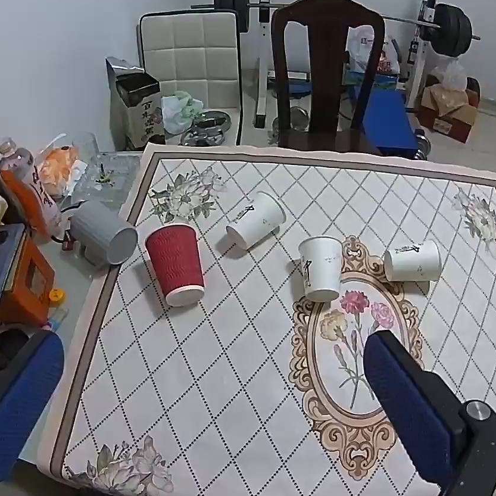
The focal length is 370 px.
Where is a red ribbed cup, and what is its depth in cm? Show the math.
Pixel: (176, 265)
Opposite edges: (167, 224), (181, 306)
Span in pixels = √((181 − 167)² + (306 − 224)²) = 83 px
Real span ≈ 13.3 cm
Distance from the camera = focal length × real span ÷ span in pixels = 370 × 13.3 ÷ 83 = 59.3 cm
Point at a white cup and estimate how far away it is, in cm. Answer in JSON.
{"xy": [256, 221], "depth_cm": 62.2}
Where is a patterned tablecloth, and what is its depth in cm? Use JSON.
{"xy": [268, 387], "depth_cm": 48.9}
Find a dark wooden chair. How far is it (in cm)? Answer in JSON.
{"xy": [322, 72], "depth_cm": 125.1}
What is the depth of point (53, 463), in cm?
41.9
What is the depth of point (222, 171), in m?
0.793
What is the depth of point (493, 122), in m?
2.156
